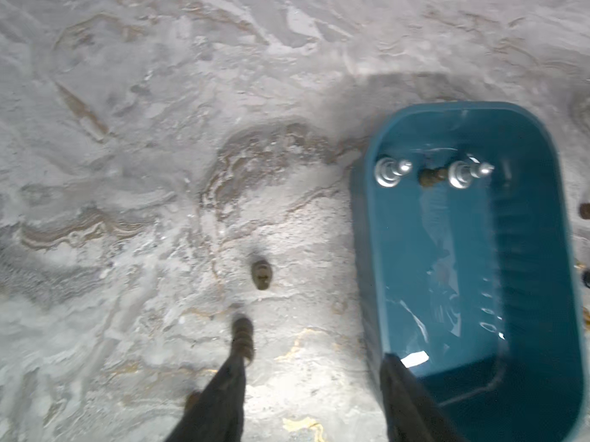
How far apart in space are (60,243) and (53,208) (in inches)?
0.94

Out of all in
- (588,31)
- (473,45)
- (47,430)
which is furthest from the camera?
(588,31)

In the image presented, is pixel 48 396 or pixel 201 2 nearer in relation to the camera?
pixel 48 396

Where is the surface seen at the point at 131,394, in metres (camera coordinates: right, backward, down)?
(-0.115, -0.218, 0.116)

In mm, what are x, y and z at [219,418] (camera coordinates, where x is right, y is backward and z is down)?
(-19, -78, 48)

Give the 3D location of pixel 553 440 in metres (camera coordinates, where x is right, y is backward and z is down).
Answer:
(0.187, -0.198, 0.148)

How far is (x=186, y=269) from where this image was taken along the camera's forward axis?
8.86 inches

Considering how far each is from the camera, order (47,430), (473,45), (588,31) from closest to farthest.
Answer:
(47,430) < (473,45) < (588,31)

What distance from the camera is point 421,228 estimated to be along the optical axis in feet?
0.825

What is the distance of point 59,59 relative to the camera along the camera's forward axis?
0.217 m

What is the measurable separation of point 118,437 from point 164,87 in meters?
0.242

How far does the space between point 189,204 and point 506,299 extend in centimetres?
29.1

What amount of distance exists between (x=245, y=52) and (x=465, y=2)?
8.95 inches

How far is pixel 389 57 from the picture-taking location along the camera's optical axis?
25.5cm

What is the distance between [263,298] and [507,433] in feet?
0.693

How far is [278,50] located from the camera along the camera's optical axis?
0.787ft

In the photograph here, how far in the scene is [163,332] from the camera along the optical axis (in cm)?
22.2

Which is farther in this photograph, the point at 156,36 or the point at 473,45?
the point at 473,45

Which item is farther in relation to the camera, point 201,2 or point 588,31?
point 588,31

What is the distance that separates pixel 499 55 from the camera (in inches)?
10.70

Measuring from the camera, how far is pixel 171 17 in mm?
229

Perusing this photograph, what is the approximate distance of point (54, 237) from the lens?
0.214 metres

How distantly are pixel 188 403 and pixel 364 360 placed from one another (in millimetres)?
140
